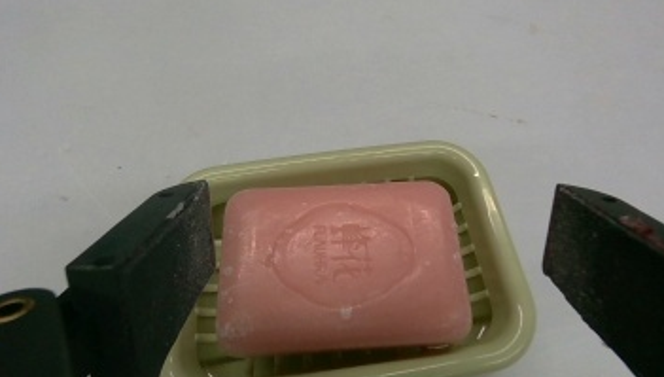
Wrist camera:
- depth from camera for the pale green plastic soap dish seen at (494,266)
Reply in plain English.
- Seen from the camera, the pale green plastic soap dish seen at (494,266) lies at a depth of 141 millimetres.
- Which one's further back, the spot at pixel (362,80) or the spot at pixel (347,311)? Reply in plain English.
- Of the pair the spot at pixel (362,80) and the spot at pixel (347,311), the one farther out is the spot at pixel (362,80).
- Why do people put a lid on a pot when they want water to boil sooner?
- The lid traps heat and steam, so the water warms up faster.
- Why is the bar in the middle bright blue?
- The bar isn't blue, it's pink.
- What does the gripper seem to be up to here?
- It seems to be picking up or putting down a bar of soap at a dish.
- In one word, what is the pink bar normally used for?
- Washing
